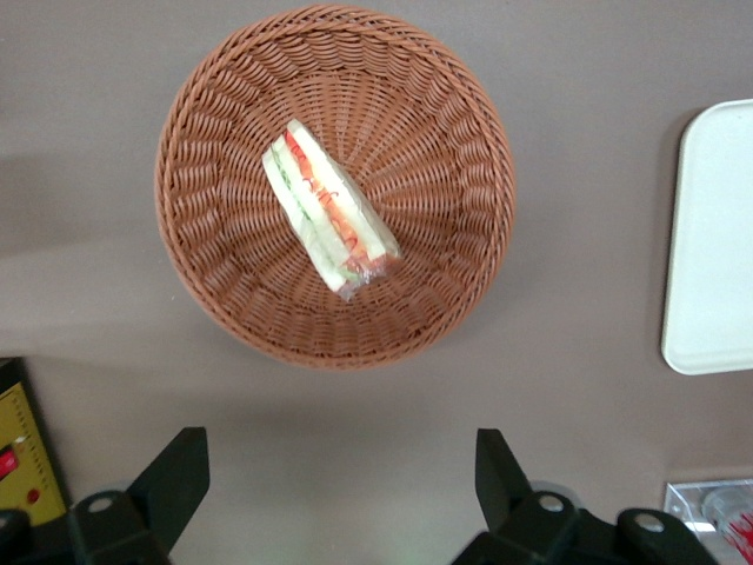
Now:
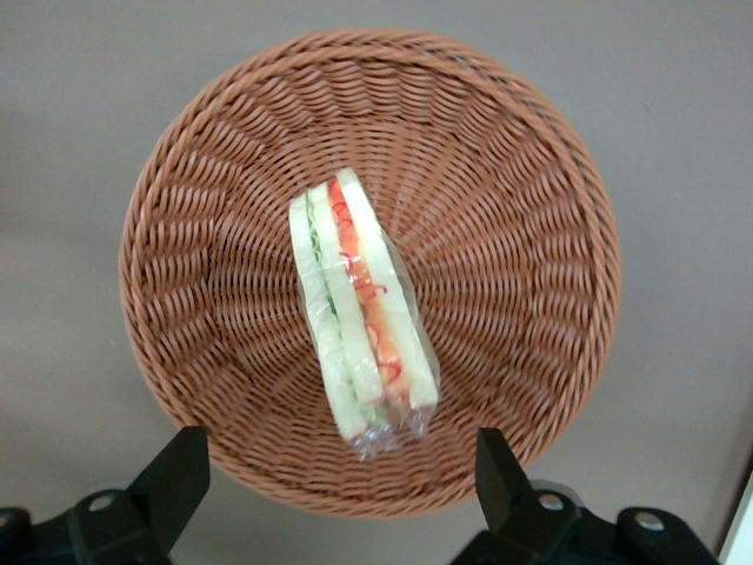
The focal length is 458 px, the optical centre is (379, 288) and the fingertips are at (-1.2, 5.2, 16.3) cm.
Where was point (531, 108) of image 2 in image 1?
[404, 35]
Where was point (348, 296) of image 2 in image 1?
[315, 205]
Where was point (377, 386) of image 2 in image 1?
[345, 253]
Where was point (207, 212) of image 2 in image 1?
[208, 182]
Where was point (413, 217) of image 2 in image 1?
[352, 141]
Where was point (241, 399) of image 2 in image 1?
[274, 310]
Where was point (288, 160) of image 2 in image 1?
[252, 127]
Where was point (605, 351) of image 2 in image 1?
[512, 196]
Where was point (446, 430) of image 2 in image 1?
[425, 291]
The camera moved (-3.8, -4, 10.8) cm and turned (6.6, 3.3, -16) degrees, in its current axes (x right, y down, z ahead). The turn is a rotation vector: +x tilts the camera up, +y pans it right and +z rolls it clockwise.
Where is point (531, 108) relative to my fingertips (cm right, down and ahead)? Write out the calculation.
Match in image 1: (404, 35)
Lens distortion: small
Corrected for the turn = (404, 35) rotated by (-6.6, -3.3, 16) degrees = (435, 112)
Shift in x = 435 - 531 = -96 px
Pixels from centre = 435 - 379 = 56 px
Depth = (focal length · move right - pixels from centre · move ahead) / shift = (458 · (-3.8) - 56 · 10.8) / (-96) = (-1740.4 - 604.8) / (-96) = -2345.2 / (-96) = 24.4 cm
Right of the camera = (x - centre x) · depth / focal length = (531 - 379) · 24.4 / 458 = 8.1 cm
Down from the camera = (y - centre y) · depth / focal length = (108 - 288) · 24.4 / 458 = -9.6 cm
From the fingertips = (right, down, depth) - fingertips = (8.1, -9.6, 24.4) - (-1.2, 5.2, 16.3) = (9.3, -14.8, 8.1) cm
Would closing now pinch that exact spot? no
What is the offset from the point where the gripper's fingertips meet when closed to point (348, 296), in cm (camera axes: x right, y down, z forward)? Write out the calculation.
Match in image 1: (315, 205)
Lens distortion: small
Corrected for the turn = (315, 205) rotated by (-6.6, -3.3, 16) degrees = (307, 240)
Shift in y = 240 - 296 = -56 px
Pixels from centre = 240 - 288 = -48 px
Depth = (focal length · move down - pixels from centre · move ahead) / shift = (458 · (-4) - (-48) · 10.8) / (-56) = (-1832 - (-518.4)) / (-56) = -1313.6 / (-56) = 23.5 cm
Right of the camera = (x - centre x) · depth / focal length = (348 - 379) · 23.5 / 458 = -1.6 cm
Down from the camera = (y - centre y) · depth / focal length = (296 - 288) · 23.5 / 458 = 0.4 cm
From the fingertips = (right, down, depth) - fingertips = (-1.6, 0.4, 23.5) - (-1.2, 5.2, 16.3) = (-0.4, -4.8, 7.2) cm
Would closing now pinch that exact spot? no
